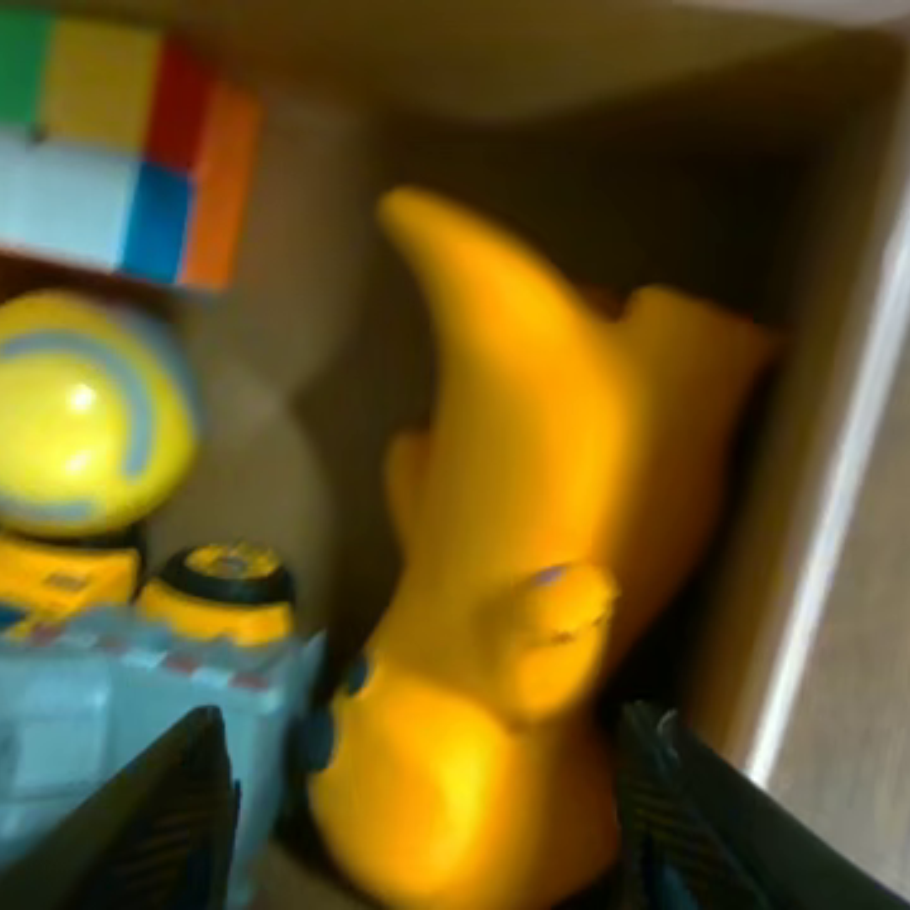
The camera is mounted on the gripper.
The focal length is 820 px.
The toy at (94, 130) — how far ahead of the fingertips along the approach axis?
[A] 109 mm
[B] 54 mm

A

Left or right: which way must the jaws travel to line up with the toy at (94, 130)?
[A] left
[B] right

A

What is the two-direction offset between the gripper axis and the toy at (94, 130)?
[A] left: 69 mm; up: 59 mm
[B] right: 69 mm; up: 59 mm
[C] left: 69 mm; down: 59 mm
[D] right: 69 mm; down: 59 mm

A

